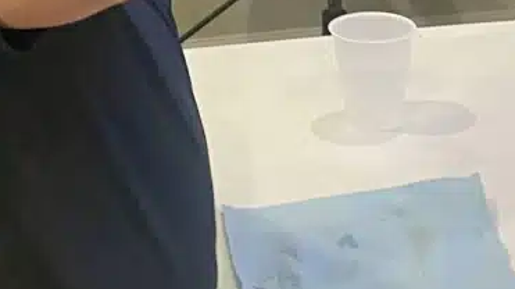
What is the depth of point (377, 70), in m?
1.596
